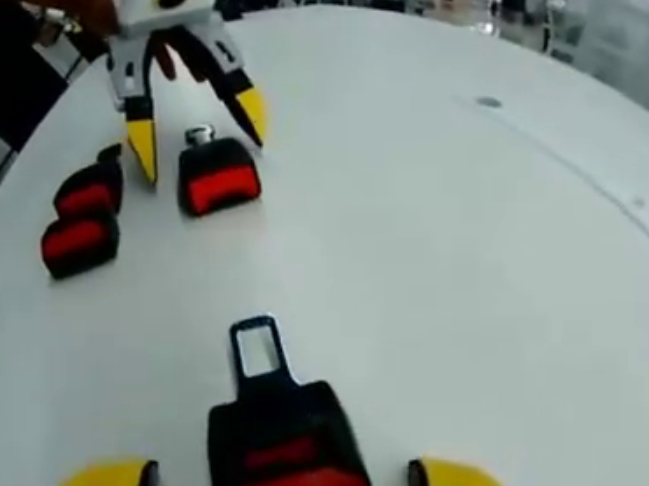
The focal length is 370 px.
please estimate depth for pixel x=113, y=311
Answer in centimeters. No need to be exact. 18
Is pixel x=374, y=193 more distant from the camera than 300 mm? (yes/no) No.
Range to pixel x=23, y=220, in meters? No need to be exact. 0.26
